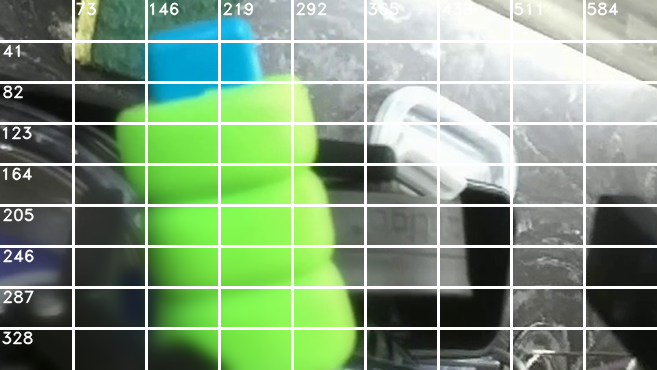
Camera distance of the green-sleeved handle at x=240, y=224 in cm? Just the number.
15.3

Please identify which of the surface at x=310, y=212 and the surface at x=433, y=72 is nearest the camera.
surface at x=310, y=212

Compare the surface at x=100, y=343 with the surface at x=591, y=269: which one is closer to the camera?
surface at x=100, y=343

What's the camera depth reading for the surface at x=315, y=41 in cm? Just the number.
48.3

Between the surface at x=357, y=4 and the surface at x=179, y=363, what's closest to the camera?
surface at x=179, y=363

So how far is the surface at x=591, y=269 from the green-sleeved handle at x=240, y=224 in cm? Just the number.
6.8

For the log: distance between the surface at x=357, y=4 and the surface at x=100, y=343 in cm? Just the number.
42.8

